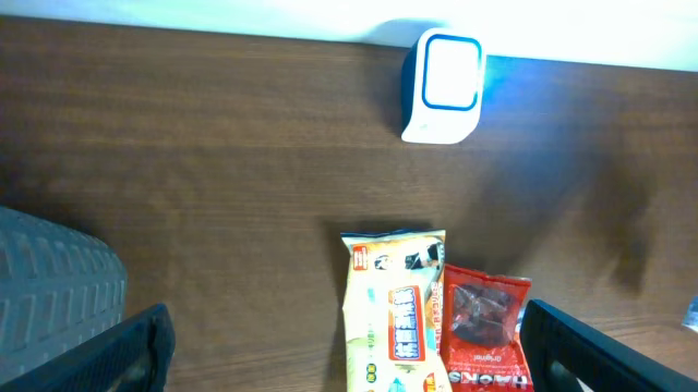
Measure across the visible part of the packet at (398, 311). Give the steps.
Actual size ≈ 11.6 cm
Opposite edges: (344, 314), (442, 310)
Size in pixels = √((442 − 344)² + (314 − 310)²) = 98 px
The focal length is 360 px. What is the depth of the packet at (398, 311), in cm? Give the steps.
Depth = focal length × actual size / size in pixels = 360 × 11.6 / 98 = 42.6 cm
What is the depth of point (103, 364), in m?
0.070
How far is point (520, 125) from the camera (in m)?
0.524
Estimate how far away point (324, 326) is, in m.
0.423
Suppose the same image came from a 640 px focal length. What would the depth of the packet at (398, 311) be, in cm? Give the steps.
Depth = focal length × actual size / size in pixels = 640 × 11.6 / 98 = 75.8 cm
